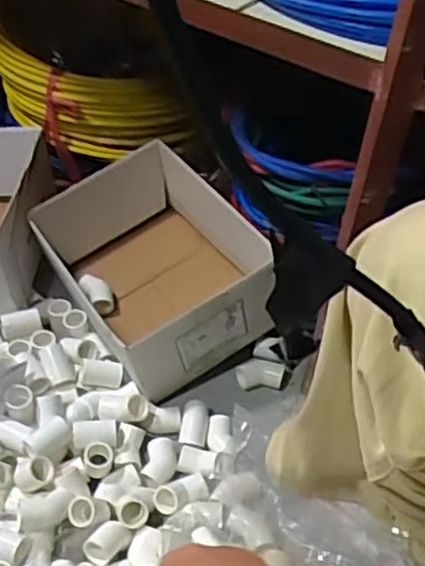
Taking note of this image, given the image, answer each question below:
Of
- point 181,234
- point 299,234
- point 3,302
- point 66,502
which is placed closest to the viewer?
point 299,234

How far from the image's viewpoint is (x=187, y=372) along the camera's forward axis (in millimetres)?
844

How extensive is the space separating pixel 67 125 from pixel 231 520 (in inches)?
25.50

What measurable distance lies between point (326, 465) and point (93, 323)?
0.440 meters

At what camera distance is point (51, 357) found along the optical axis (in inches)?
33.74

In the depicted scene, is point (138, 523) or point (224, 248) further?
point (224, 248)

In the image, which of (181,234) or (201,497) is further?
(181,234)

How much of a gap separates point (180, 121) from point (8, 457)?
0.582m

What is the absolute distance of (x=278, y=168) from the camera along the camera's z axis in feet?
2.782

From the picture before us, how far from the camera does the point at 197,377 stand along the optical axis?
0.865 m

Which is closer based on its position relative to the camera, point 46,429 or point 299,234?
point 299,234

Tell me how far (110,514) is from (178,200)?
47.1cm

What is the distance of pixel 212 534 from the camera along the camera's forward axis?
0.703m

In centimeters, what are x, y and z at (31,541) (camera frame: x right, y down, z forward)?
(-18.5, 26.2, 68.1)

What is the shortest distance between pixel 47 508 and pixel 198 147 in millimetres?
641

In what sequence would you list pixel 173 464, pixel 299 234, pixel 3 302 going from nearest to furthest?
pixel 299 234 < pixel 173 464 < pixel 3 302

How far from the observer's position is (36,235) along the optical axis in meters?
0.940

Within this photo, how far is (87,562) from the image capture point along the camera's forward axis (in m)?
0.671

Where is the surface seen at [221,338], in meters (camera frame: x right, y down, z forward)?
(0.010, 0.068, 0.844)

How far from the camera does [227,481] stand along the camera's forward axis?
0.740 meters

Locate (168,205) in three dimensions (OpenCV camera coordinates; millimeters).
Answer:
(-66, -112, 1059)

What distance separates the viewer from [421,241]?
391 millimetres

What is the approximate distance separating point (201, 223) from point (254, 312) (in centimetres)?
19.9
